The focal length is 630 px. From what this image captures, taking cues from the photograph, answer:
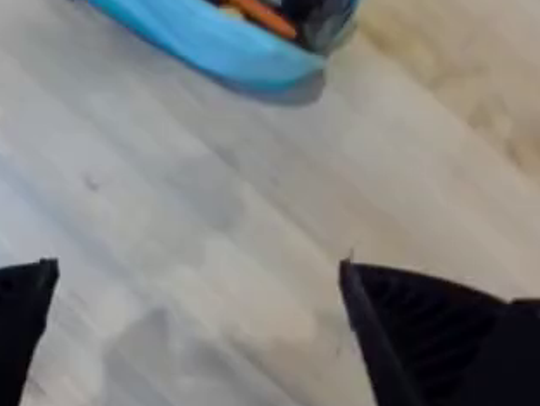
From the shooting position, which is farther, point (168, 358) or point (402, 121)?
point (402, 121)

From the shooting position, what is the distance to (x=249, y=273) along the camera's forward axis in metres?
0.432

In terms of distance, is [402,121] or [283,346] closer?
[283,346]

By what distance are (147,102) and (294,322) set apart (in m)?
0.184

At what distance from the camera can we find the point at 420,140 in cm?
46.1

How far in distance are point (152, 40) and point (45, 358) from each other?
0.233 metres

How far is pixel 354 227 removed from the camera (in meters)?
0.446

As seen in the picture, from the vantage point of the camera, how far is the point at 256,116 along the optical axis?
450 millimetres

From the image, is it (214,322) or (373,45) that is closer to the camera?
(214,322)

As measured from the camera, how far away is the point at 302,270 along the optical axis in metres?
0.437

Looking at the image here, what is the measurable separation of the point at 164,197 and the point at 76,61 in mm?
118

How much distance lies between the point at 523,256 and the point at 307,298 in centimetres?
15.1

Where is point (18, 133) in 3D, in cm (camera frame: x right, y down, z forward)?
(-17.7, -4.9, 42.8)

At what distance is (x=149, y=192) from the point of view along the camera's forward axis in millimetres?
432

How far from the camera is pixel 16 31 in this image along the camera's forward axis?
439 millimetres

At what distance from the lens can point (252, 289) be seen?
0.431 meters

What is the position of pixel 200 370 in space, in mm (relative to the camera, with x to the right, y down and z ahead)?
(-47, 112, 418)

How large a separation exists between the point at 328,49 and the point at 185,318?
0.211 metres

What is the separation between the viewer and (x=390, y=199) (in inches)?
17.78

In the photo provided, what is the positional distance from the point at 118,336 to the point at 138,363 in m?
0.023

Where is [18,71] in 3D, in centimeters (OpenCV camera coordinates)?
(-18.0, -9.4, 43.5)
